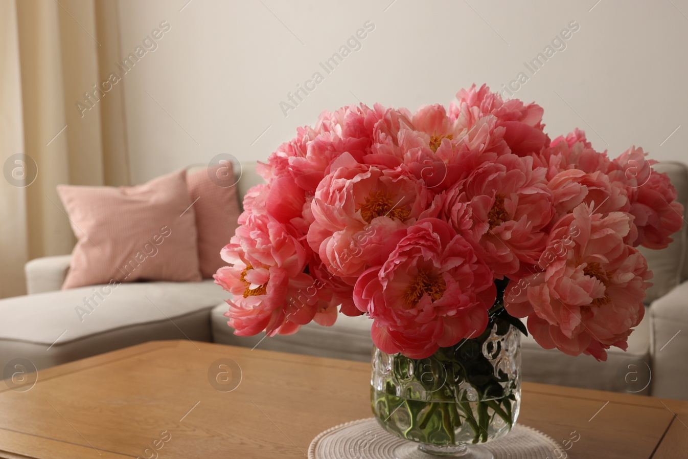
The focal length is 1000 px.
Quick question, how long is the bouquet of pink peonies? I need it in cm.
46.6 cm or so.
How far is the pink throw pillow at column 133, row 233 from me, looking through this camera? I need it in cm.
Around 271.2 cm.
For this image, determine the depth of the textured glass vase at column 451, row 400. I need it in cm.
114.2 cm from the camera.
